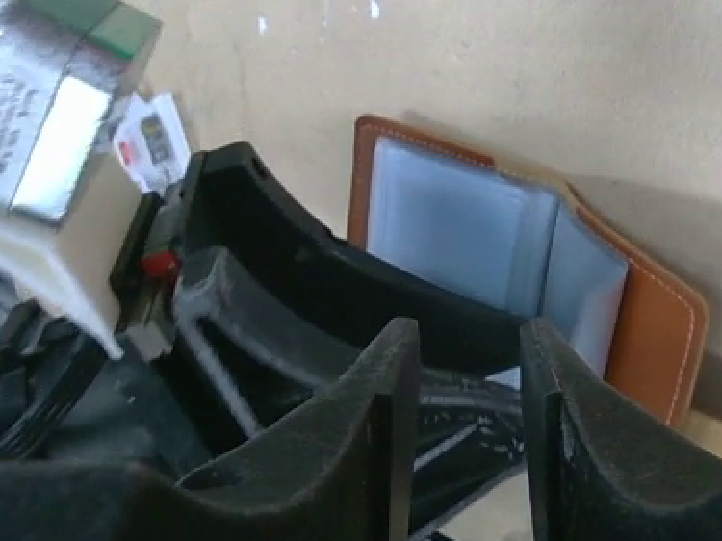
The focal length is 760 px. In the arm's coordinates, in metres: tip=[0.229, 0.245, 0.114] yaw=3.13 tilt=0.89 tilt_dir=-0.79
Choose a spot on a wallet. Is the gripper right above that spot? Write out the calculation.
Wallet: at (493, 228)
Spot straight below the gripper: (698, 226)
Gap right in the picture ≈ -0.069 m
Gap up in the picture ≈ -0.011 m
Picture right, in the arm's axes = (cos(yaw), sin(yaw)) = (cos(3.13), sin(3.13)) = (-1.000, 0.012)
Picture up, in the arm's axes = (-sin(yaw), cos(yaw)) = (-0.012, -1.000)
Move = gap right * picture right + gap up * picture up = -0.069 * (-1.000, 0.012) + (-0.011) * (-0.012, -1.000) = (0.069, 0.010) m
Target = tip + move = (0.229, 0.245) + (0.069, 0.010) = (0.298, 0.255) m
Distance to move = sqrt(0.069^2 + 0.010^2) = 0.070 m
Lined up (within 0.02 m)? 0.070 >= 0.02, so no
